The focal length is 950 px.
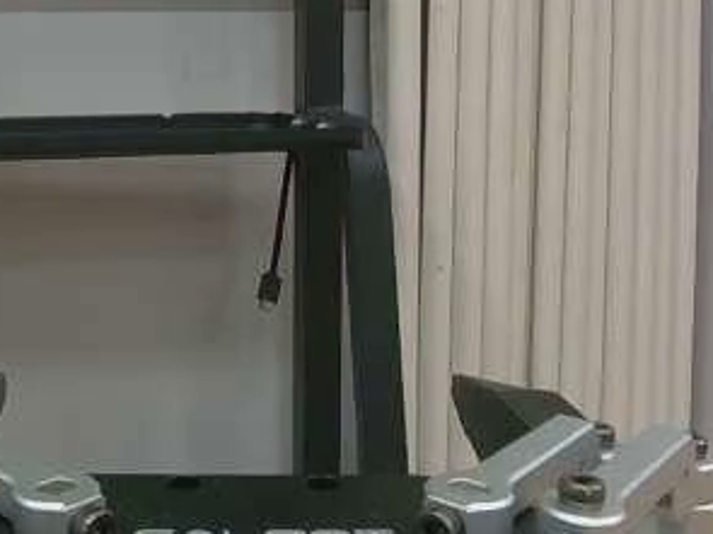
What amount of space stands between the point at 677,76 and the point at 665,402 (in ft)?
1.23

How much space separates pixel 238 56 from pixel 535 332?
0.45 m

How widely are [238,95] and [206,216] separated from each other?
14.2 cm

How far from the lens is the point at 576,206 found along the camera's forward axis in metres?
1.08

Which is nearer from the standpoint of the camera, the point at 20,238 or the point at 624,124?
the point at 20,238

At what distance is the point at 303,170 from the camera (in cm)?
95.2

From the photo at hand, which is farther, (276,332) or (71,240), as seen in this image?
(276,332)

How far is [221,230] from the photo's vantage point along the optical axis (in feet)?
3.52

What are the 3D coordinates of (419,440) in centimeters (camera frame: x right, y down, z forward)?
(6.3, 18.4, 105.9)

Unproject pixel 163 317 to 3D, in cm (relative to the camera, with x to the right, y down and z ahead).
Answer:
(-22.0, 5.8, 106.8)

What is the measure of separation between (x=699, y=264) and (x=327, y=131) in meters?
0.56

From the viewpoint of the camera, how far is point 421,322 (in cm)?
103.7

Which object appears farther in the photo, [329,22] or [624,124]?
[624,124]

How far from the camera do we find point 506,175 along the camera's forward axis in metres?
1.04

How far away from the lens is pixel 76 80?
3.187 feet

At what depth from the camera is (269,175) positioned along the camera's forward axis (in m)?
1.08

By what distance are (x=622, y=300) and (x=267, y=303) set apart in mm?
428

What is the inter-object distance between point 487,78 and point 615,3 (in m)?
0.17

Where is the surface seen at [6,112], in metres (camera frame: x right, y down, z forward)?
(-0.368, -0.162, 0.946)

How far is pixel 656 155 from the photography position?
111.3 centimetres

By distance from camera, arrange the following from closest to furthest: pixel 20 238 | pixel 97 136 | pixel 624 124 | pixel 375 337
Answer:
1. pixel 97 136
2. pixel 375 337
3. pixel 20 238
4. pixel 624 124

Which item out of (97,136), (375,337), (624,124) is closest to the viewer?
(97,136)

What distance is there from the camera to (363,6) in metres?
1.04
